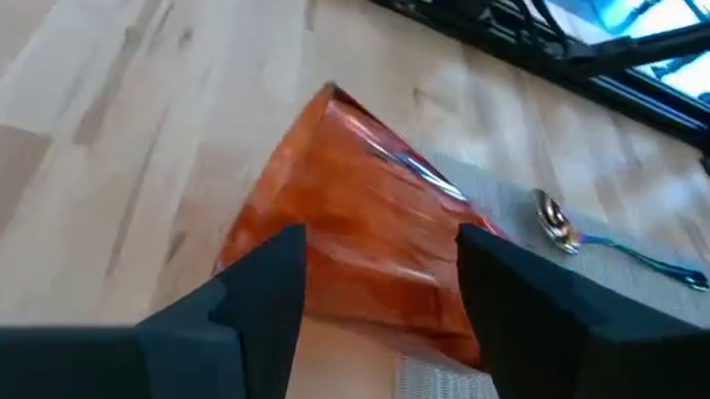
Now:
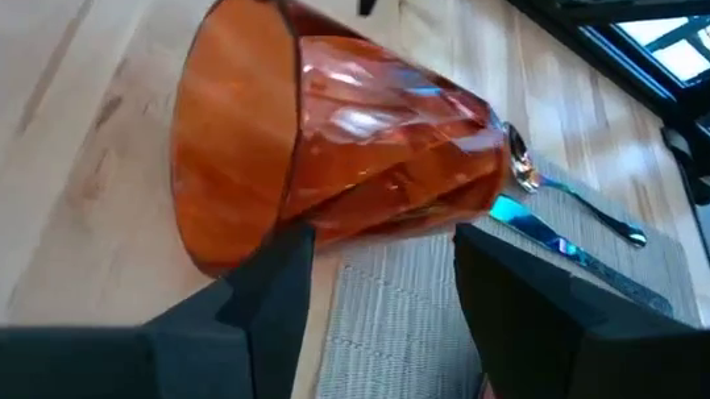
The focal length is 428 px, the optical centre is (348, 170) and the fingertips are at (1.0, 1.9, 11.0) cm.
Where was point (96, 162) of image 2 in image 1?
[170, 288]
